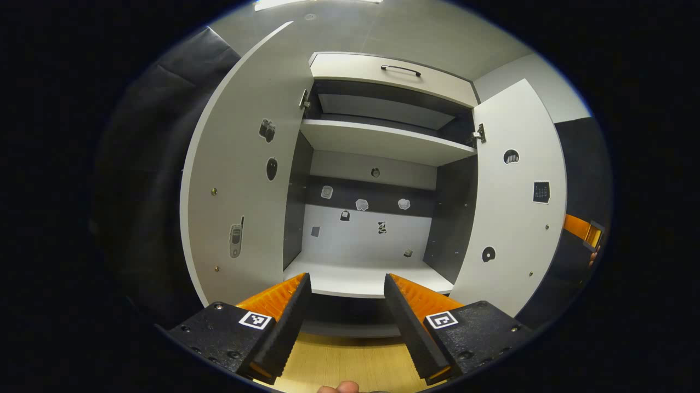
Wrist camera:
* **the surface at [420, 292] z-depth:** 4.0 in.
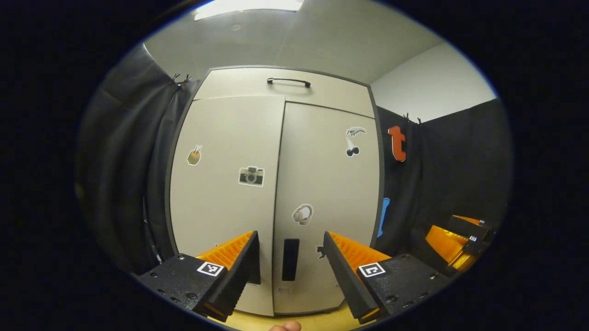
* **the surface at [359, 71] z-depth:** 51.6 in.
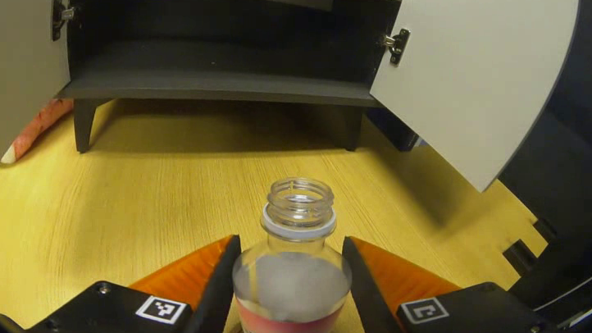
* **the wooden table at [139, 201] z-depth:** 10.1 in.
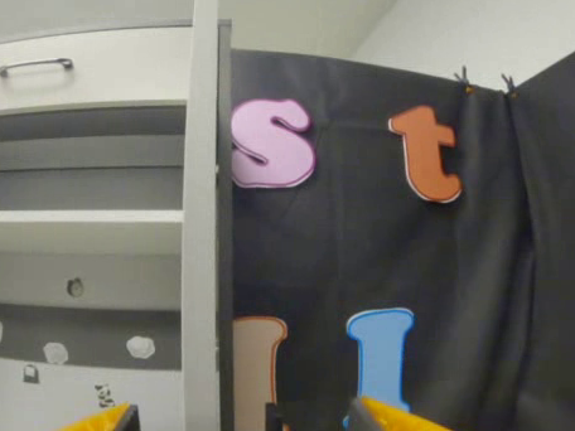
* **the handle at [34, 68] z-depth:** 18.1 in.
